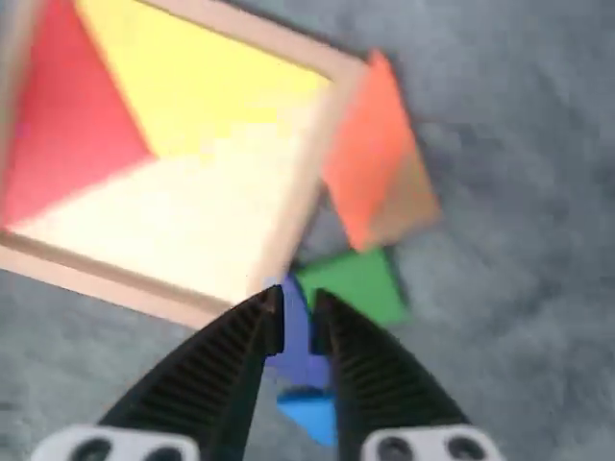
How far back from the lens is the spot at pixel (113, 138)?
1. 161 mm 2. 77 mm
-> 1.
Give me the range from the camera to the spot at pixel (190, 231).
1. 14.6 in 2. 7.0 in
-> 2.
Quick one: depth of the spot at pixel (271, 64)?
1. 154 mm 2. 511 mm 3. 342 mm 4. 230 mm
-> 1.
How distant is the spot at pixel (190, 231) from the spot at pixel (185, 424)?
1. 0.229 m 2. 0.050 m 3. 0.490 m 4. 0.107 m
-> 4.
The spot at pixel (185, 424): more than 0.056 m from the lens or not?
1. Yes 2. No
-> 1.
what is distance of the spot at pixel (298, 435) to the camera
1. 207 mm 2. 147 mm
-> 1.
